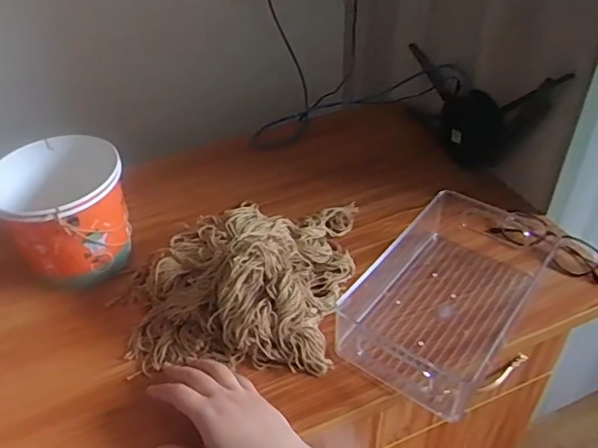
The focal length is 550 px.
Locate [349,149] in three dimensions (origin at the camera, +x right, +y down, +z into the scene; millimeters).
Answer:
(94, -139, 1026)

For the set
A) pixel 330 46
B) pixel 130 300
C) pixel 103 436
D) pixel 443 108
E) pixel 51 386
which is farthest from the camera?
pixel 330 46

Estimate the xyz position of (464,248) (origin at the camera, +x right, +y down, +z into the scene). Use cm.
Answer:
(21.0, 3.2, 70.6)

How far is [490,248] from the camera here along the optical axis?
2.272ft

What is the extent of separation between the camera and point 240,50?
109.7cm

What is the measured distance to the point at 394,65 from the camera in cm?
98.6

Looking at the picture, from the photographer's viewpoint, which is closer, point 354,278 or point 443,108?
point 354,278

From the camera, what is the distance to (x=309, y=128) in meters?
1.05

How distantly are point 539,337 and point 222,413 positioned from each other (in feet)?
1.17

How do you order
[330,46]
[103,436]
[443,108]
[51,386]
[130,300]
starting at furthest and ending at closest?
[330,46] > [443,108] > [130,300] > [51,386] > [103,436]

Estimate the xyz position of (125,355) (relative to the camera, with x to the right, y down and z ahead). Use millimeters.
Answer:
(-195, 148, 608)

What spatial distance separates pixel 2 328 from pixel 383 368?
46.3 cm

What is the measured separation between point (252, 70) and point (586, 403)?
97.7 centimetres

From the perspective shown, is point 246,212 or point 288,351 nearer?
point 288,351

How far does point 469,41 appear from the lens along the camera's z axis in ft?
2.75

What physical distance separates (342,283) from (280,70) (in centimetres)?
52.4

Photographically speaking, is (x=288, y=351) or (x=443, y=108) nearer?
(x=288, y=351)

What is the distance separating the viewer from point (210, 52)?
3.766 feet

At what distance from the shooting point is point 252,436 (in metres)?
0.49

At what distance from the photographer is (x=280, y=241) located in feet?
2.17

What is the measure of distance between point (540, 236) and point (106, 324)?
1.783ft

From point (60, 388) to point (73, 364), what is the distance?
32 millimetres

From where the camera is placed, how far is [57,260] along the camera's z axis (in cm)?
64.4
